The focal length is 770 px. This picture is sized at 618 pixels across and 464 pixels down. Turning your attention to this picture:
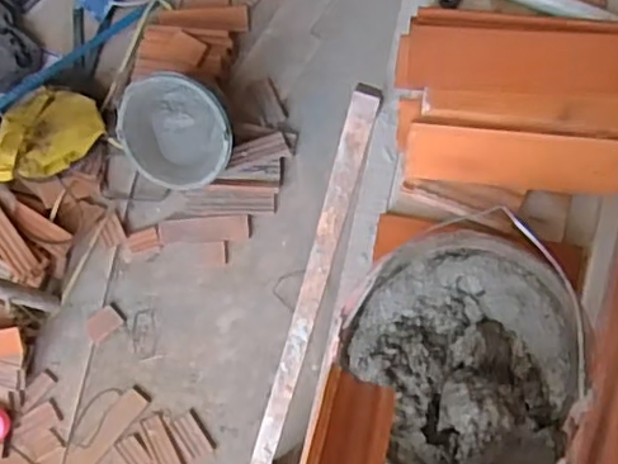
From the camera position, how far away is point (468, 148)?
2.817 ft

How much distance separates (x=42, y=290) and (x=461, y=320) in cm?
144.6

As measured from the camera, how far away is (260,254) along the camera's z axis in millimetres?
1916

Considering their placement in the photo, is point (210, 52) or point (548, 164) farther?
point (210, 52)

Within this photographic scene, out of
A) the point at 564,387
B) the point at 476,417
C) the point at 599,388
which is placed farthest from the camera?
the point at 599,388

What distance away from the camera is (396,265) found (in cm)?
74.7

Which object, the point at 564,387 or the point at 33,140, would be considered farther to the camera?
the point at 33,140

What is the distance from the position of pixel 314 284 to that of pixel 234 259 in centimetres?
84.5

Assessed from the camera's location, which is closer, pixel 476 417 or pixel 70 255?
pixel 476 417

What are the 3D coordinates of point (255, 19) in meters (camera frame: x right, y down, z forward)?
(-0.139, -0.551, 2.059)

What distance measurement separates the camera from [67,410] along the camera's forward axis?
6.248 feet

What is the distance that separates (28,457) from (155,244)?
0.62 m

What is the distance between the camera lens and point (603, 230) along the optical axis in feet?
4.46

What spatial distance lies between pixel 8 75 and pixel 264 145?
695 millimetres

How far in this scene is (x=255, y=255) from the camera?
1.92 meters

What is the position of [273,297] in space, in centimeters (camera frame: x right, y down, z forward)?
(-8.8, 16.5, 190.6)

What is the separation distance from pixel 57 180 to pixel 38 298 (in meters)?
0.30

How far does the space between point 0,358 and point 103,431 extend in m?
0.30

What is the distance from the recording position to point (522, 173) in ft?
2.80

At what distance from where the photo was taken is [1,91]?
2.01m

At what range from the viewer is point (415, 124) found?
0.86 meters

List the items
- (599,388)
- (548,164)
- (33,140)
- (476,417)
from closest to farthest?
(476,417) → (548,164) → (599,388) → (33,140)

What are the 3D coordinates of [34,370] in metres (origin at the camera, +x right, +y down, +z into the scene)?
(-0.695, 0.355, 1.925)
